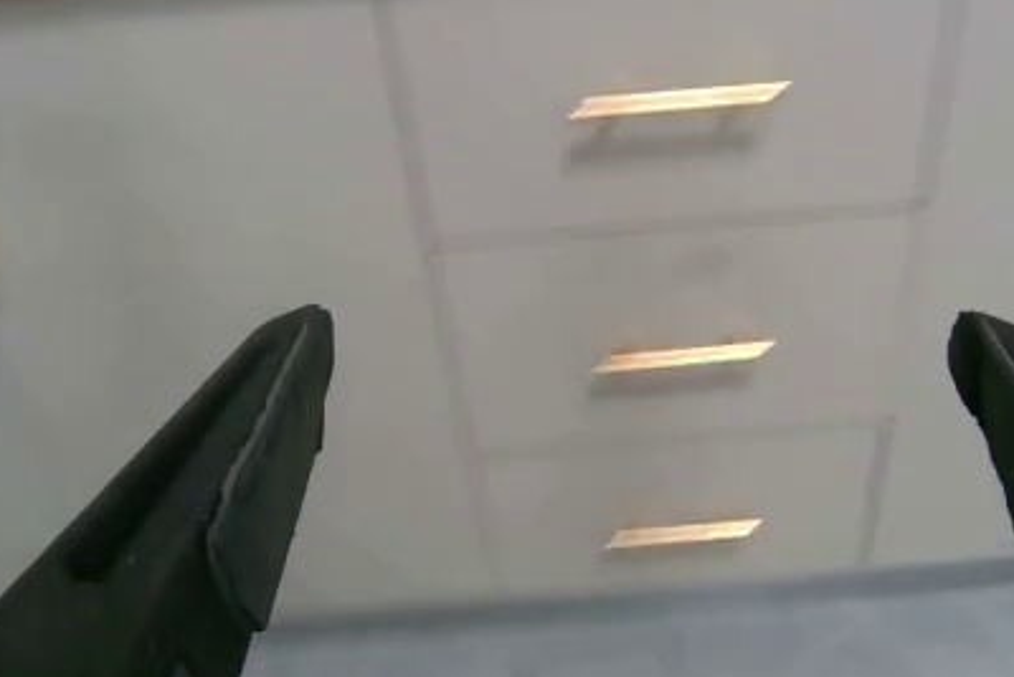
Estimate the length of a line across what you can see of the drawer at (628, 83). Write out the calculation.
Actual size ≈ 37.5 cm
Edge pixels: (412, 99), (931, 62)
Size in pixels = sqrt((931 - 412)^2 + (99 - 62)^2) = 520 px
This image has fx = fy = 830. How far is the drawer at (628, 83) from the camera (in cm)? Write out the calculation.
Distance from the camera = focal length * actual size / size in pixels = 830 * 37.5 / 520 = 59.9 cm
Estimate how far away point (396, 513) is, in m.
0.863
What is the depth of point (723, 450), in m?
0.819
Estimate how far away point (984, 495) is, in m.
0.878
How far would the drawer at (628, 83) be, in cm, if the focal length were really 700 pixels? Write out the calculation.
Distance from the camera = focal length * actual size / size in pixels = 700 * 37.5 / 520 = 50.5 cm
